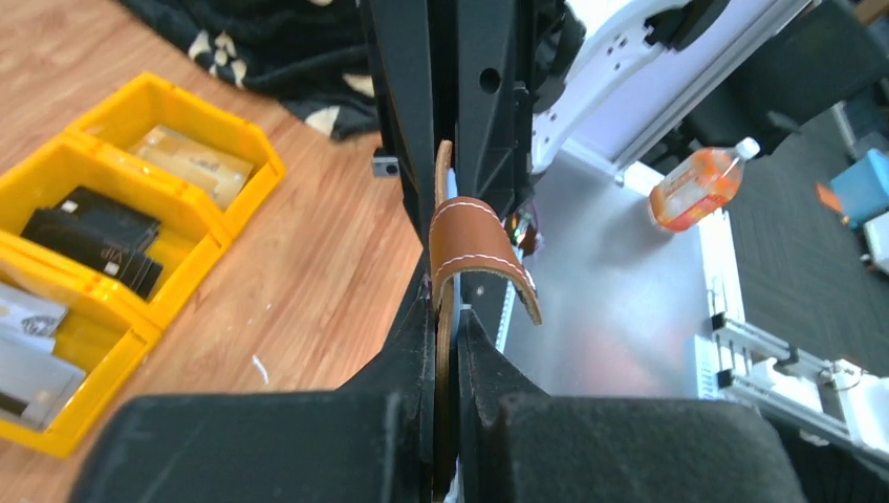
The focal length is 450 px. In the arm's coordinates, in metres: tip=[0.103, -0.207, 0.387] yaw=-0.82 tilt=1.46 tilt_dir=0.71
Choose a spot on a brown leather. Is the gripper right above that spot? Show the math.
Brown leather: pixel (445, 335)
Going straight down, the gripper lands at: (313, 466)
Error right in the image ≈ -0.013 m (as if seen from straight overhead; perspective puts the point's pixel right of the landing spot)
Error up in the image ≈ -0.021 m (as if seen from straight overhead; perspective puts the point's pixel above the landing spot)
Image right, in the arm's axes = (cos(yaw), sin(yaw)) = (cos(-0.82), sin(-0.82)) = (0.682, -0.731)
Image up, in the arm's axes = (-sin(yaw), cos(yaw)) = (0.731, 0.682)
Move = error right × image right + error up × image up = -0.013 × (0.682, -0.731) + (-0.021) × (0.731, 0.682) = (-0.024, -0.005) m
New position = tip + move = (0.103, -0.207) + (-0.024, -0.005) = (0.079, -0.212) m
Distance to move = √((-0.024)² + (-0.005)²) = 0.025 m
Lined up (within 0.02 m)? 0.025 ≥ 0.02, so no
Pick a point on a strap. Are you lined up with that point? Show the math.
Strap: pixel (476, 236)
Going straight down, the gripper lands at: (313, 466)
Error right in the image ≈ -0.011 m (as if seen from straight overhead; perspective puts the point's pixel right of the landing spot)
Error up in the image ≈ -0.003 m
Image right, in the arm's axes = (cos(yaw), sin(yaw)) = (cos(-0.82), sin(-0.82)) = (0.682, -0.731)
Image up, in the arm's axes = (-sin(yaw), cos(yaw)) = (0.731, 0.682)
Move = error right × image right + error up × image up = -0.011 × (0.682, -0.731) + (-0.003) × (0.731, 0.682) = (-0.010, 0.006) m
New position = tip + move = (0.103, -0.207) + (-0.010, 0.006) = (0.093, -0.201) m
Distance to move = √((-0.010)² + 0.006²) = 0.012 m
Lined up (within 0.02 m)? 0.012 < 0.02, so yes
